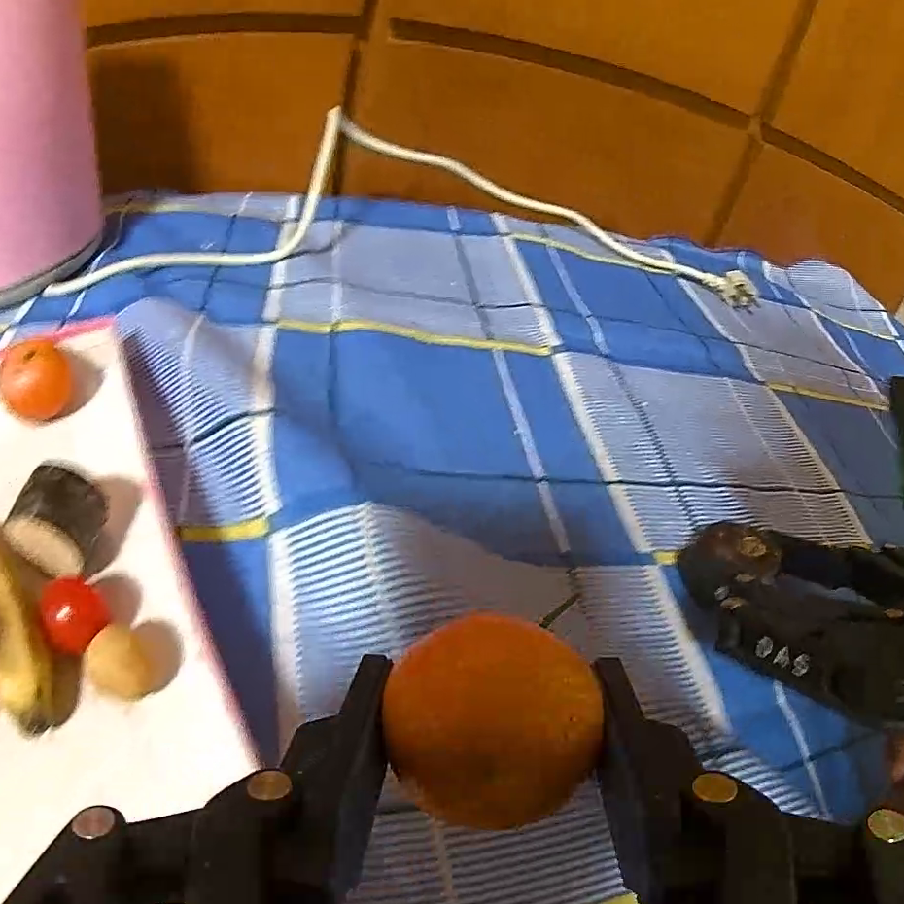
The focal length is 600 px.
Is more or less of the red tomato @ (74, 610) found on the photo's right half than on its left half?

Less.

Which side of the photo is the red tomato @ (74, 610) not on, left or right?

Right.

